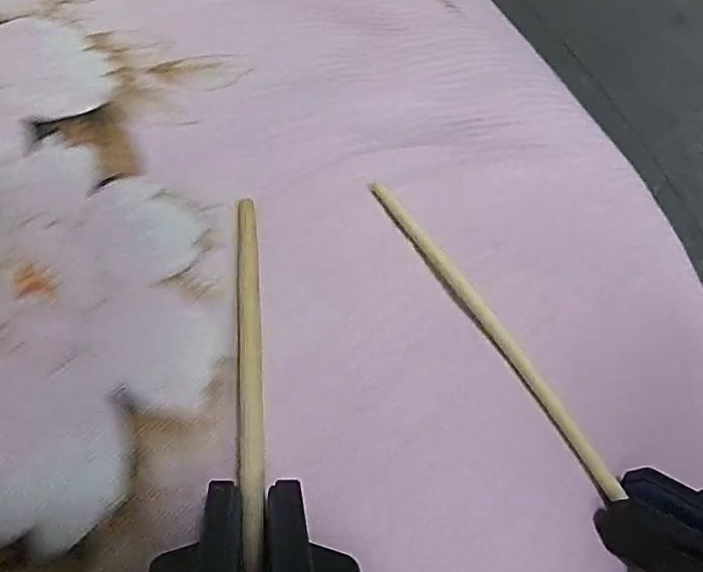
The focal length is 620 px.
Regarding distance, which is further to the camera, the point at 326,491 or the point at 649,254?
the point at 649,254

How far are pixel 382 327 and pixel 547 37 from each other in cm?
82.6

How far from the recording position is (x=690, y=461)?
0.18 meters

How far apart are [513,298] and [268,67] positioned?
11.3 centimetres

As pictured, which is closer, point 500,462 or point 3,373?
point 3,373

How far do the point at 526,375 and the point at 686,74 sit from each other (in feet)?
2.21

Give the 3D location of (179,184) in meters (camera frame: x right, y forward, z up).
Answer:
(-0.047, 0.164, 0.029)

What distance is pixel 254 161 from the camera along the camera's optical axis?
180mm

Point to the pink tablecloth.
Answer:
(392, 87)

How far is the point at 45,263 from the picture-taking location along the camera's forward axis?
0.13 meters

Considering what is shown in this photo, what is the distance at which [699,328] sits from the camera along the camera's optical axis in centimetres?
22.1

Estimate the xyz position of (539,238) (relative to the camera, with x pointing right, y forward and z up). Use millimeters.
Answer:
(65, 206, 17)

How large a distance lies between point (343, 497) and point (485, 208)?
0.11 meters

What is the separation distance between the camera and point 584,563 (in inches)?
5.79

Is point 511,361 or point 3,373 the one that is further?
point 511,361

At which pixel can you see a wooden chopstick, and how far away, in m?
(247, 330), 0.147 m

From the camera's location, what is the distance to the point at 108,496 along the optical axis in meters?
0.11

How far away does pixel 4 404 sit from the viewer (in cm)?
11.0

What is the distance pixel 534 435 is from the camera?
162 mm
